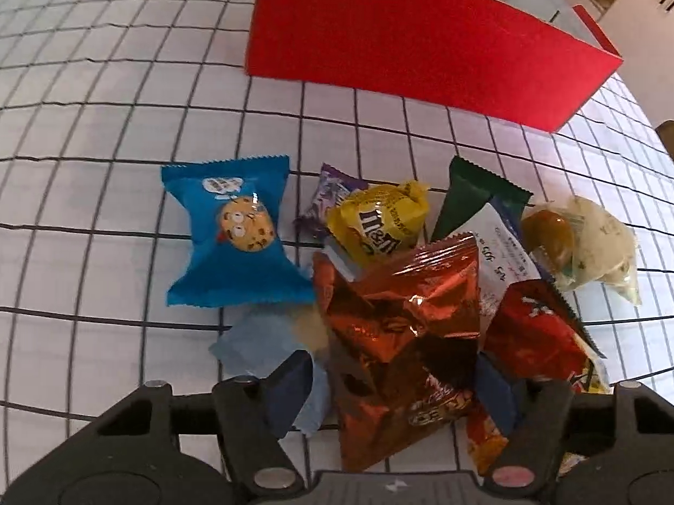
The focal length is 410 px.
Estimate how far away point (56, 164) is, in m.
0.171
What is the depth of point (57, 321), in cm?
14.3
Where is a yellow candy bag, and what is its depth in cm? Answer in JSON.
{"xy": [378, 222], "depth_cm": 19.7}
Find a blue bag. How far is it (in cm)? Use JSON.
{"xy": [231, 199], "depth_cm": 16.4}
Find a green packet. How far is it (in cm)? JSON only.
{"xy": [475, 185], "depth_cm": 21.9}
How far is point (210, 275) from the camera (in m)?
0.155
